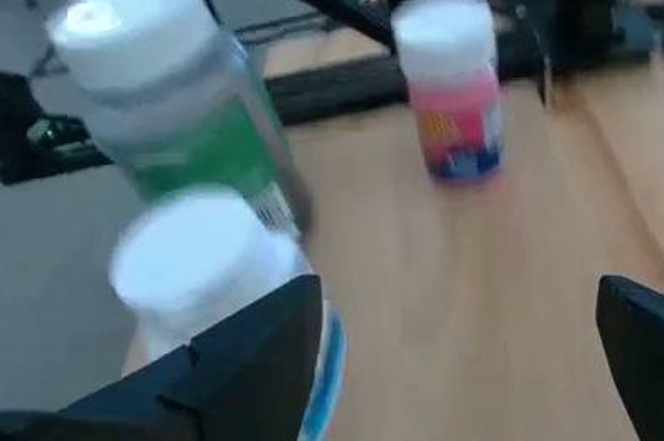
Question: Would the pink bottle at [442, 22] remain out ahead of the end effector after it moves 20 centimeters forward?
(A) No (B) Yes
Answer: (A)

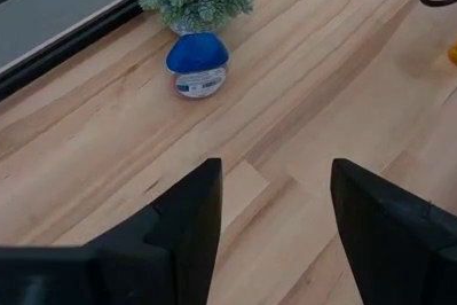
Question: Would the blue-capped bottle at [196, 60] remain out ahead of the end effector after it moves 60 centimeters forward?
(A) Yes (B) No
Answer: (B)

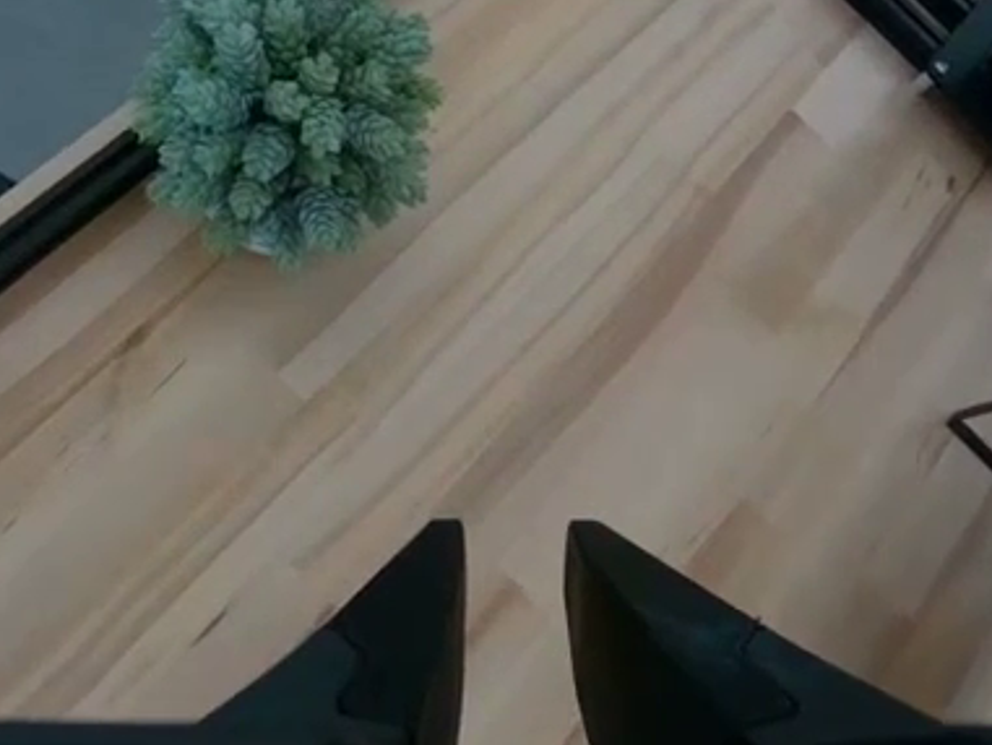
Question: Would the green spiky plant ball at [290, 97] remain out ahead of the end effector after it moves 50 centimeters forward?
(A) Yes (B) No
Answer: (B)

